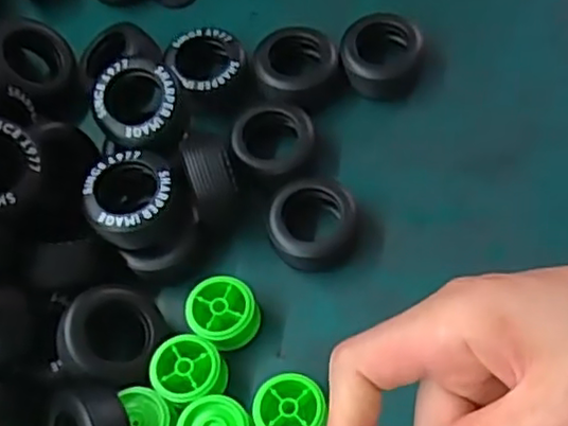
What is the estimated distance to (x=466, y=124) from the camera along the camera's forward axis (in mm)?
405

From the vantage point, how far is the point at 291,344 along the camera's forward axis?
0.354 meters

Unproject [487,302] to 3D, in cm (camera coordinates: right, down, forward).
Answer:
(6.5, 2.8, 21.0)

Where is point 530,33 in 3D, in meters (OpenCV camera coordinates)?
(0.154, -0.110, 0.432)

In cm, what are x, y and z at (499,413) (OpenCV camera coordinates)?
(7.0, 6.5, 20.9)

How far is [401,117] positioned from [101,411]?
23.2 cm

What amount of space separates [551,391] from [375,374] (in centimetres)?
5.7

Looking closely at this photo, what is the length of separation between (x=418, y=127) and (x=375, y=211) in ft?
0.194

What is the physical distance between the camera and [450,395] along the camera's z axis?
0.228m

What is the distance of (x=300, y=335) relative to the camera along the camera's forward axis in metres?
0.356

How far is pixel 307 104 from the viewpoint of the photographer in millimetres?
411

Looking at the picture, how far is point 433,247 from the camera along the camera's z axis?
1.224 feet

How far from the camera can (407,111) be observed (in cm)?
41.1

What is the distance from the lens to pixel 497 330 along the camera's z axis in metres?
0.207

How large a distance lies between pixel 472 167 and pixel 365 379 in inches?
8.12

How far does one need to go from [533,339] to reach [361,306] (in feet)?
0.522

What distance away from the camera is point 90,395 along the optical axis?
1.040ft

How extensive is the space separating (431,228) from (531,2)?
173 mm
